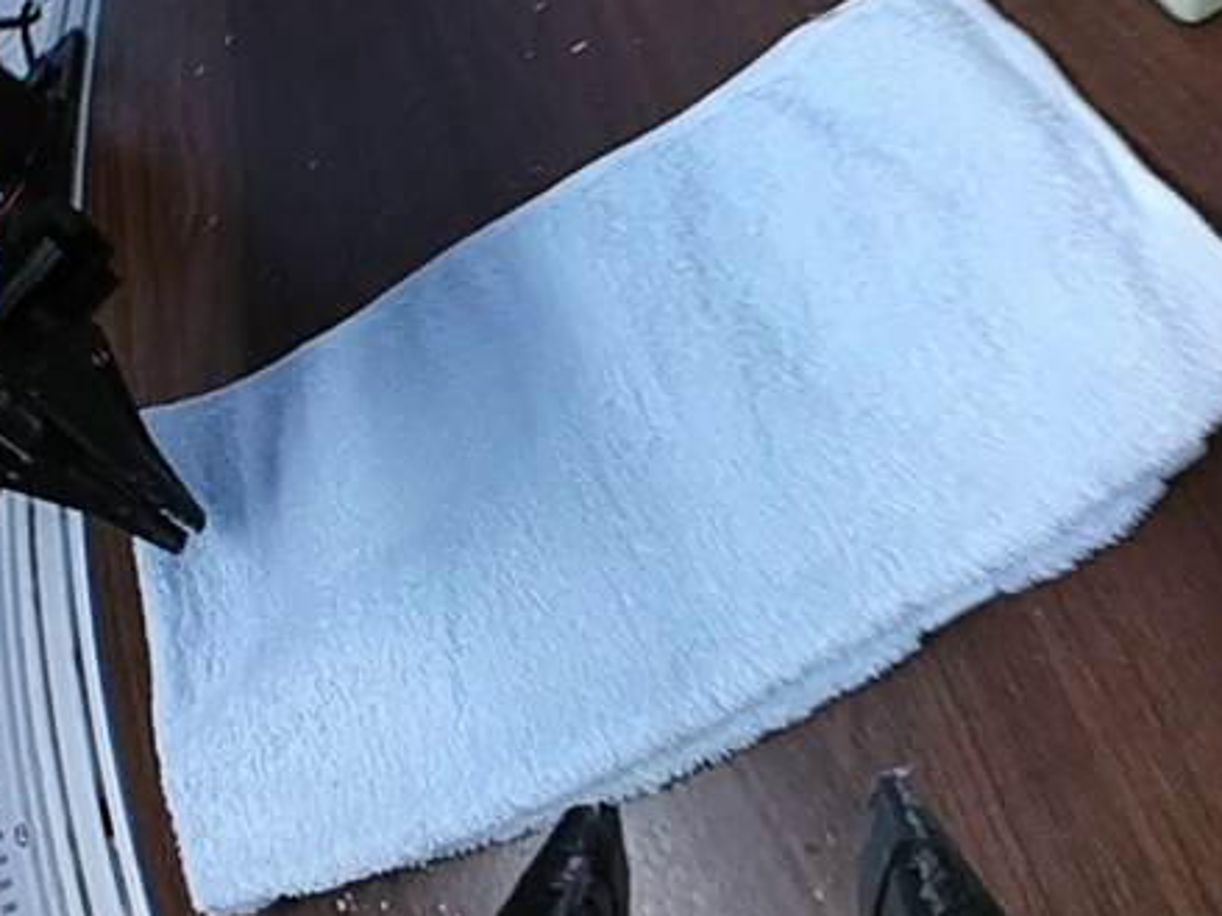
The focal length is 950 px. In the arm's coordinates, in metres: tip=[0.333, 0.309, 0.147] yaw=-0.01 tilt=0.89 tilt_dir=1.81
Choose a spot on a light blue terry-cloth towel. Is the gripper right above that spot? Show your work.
Light blue terry-cloth towel: at (816, 374)
Spot straight below the gripper: (912, 792)
Error right in the image ≈ -0.015 m
Error up in the image ≈ 0.105 m
Image right, in the arm's axes = (cos(yaw), sin(yaw)) = (cos(-0.01), sin(-0.01)) = (1.000, -0.010)
Image up, in the arm's axes = (-sin(yaw), cos(yaw)) = (0.010, 1.000)
Move = error right × image right + error up × image up = -0.015 × (1.000, -0.010) + 0.105 × (0.010, 1.000) = (-0.014, 0.105) m
New position = tip + move = (0.333, 0.309) + (-0.014, 0.105) = (0.319, 0.414) m
Distance to move = √((-0.014)² + 0.105²) = 0.106 m
Lined up (within 0.02 m)? 0.106 ≥ 0.02, so no
